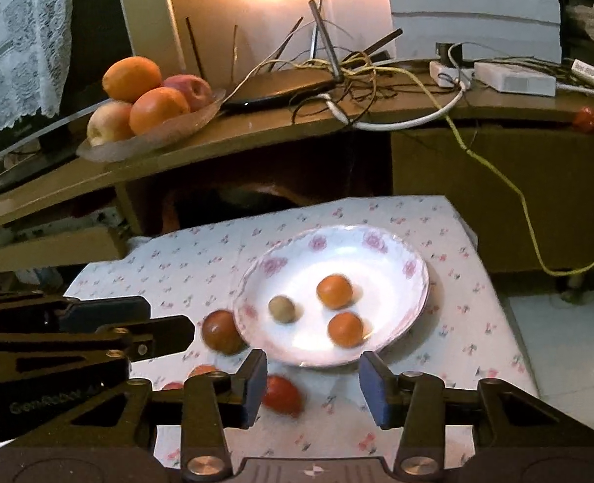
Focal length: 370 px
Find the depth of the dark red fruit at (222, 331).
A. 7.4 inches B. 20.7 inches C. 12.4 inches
C. 12.4 inches
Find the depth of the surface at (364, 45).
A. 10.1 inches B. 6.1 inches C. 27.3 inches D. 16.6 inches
C. 27.3 inches
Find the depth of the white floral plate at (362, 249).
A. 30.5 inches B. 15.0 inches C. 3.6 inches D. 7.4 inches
B. 15.0 inches
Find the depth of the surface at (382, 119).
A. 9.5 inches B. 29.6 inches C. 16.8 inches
C. 16.8 inches
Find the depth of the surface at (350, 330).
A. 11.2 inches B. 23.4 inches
A. 11.2 inches
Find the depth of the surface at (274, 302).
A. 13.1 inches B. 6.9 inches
A. 13.1 inches
